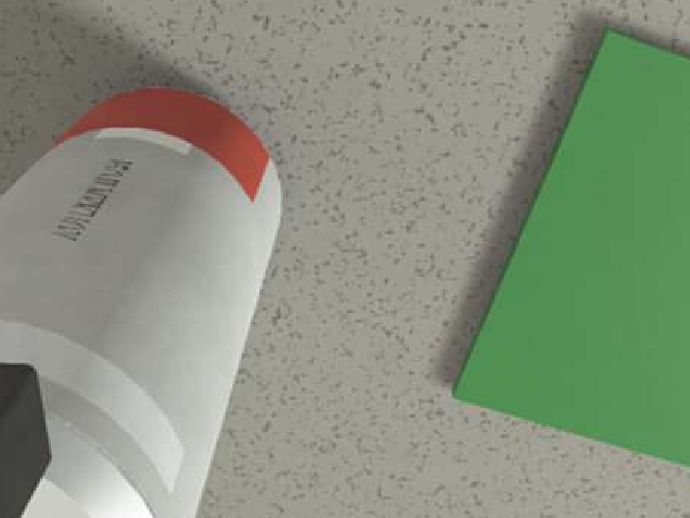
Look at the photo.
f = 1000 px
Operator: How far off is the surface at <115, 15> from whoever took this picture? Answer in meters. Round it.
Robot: I'd estimate 0.23 meters.
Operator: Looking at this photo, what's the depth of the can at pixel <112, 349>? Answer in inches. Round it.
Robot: 5 inches.
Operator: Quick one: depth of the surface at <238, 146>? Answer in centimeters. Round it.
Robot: It's roughly 22 centimeters from the lens.
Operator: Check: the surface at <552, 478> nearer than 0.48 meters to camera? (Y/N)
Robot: Y.
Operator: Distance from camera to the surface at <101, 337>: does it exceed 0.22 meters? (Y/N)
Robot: N.
